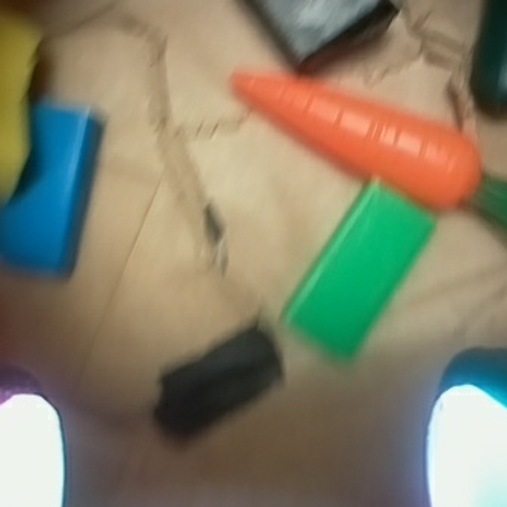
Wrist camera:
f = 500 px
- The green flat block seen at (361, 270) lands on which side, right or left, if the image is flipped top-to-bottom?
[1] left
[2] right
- 2
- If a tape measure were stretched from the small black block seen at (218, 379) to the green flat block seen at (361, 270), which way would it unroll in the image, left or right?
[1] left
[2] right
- 2
